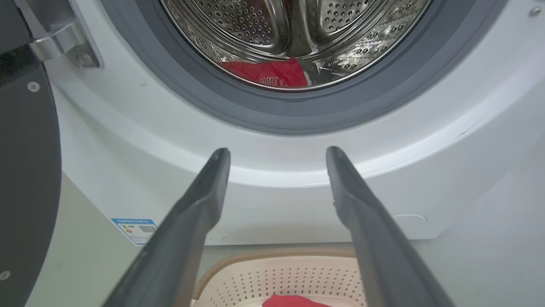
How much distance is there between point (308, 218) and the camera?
41.5 cm

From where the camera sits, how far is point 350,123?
0.936 ft

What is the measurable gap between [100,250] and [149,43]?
493 mm

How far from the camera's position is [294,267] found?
38.7 centimetres

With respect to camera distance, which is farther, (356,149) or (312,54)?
(312,54)

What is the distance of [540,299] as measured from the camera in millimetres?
426

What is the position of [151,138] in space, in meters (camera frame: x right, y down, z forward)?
(-0.143, -0.018, 0.296)

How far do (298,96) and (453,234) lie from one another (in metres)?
0.484

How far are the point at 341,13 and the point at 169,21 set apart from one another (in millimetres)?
439

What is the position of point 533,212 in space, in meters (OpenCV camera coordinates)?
(0.622, 0.143, 0.544)

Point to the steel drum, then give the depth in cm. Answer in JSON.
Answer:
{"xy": [244, 13], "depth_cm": 55.1}

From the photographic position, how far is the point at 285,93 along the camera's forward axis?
0.336 metres

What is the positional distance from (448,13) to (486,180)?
260mm

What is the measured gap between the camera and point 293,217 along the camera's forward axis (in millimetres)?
412

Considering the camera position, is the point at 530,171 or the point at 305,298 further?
the point at 530,171

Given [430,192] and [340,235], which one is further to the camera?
[340,235]

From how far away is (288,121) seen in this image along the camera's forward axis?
289mm

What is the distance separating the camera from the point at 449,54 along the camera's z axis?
0.725ft
